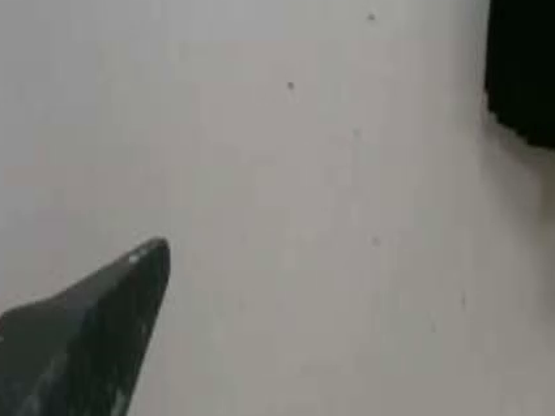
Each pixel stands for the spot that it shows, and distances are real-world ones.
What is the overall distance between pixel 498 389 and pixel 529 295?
0.242 ft

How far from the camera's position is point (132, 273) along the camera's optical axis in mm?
111

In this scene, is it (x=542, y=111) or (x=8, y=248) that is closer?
(x=542, y=111)

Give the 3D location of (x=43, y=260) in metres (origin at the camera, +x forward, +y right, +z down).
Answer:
(0.574, -0.194, 0.035)

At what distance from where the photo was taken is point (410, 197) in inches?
20.52

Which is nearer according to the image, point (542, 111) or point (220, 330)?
point (542, 111)

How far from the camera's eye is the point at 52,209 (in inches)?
22.13

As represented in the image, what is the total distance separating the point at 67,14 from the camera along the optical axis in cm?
52.4

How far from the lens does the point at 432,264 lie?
533 mm

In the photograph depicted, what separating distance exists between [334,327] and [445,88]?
0.182 m

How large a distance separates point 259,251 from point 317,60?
0.426ft

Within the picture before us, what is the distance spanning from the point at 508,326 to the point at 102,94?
1.208 feet

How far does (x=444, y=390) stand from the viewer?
56.0 cm

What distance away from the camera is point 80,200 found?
0.557m

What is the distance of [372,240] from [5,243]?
30.8cm

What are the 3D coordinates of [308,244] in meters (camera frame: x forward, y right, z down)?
(0.542, 0.028, 0.024)

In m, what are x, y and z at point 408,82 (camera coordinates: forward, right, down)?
(0.500, 0.104, -0.074)

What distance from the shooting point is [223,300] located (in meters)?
0.562

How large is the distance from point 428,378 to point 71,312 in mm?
500

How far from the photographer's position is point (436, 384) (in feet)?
1.831
